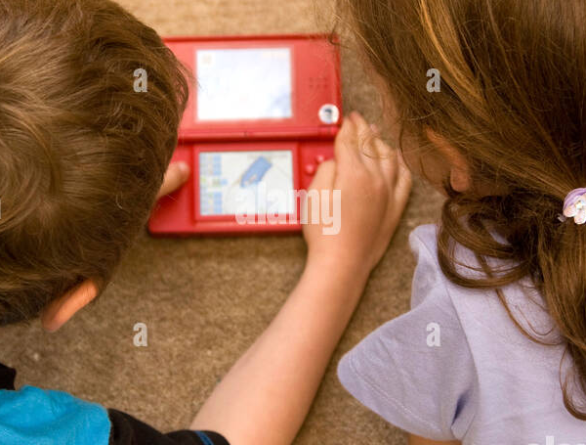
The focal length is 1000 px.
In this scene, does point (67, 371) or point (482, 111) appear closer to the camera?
point (482, 111)

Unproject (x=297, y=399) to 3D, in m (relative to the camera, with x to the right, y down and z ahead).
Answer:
(0.00, 0.14, 0.80)

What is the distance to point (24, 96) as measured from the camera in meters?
0.55

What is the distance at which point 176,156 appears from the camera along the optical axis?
0.84 metres

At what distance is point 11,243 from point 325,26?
1.38ft

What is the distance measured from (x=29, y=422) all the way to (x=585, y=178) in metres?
0.37

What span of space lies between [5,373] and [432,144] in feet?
1.02

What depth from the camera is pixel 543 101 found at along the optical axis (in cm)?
55

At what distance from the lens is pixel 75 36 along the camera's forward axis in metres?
0.58

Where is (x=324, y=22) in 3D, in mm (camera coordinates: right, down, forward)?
(28, -176, 895)

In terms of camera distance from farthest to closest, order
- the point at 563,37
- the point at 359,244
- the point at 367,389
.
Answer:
the point at 359,244
the point at 367,389
the point at 563,37

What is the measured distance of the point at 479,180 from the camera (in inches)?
23.6

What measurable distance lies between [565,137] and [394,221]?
310 millimetres

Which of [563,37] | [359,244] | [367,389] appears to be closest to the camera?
[563,37]

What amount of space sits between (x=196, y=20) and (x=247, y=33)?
2.0 inches

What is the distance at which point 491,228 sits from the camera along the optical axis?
610 millimetres

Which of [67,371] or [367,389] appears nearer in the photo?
[367,389]

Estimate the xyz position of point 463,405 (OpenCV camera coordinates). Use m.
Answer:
(0.11, 0.12, 0.65)

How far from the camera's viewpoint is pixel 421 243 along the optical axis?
66cm

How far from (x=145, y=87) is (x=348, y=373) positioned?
0.79ft

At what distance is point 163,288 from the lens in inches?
33.8

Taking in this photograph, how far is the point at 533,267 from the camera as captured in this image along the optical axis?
589 millimetres
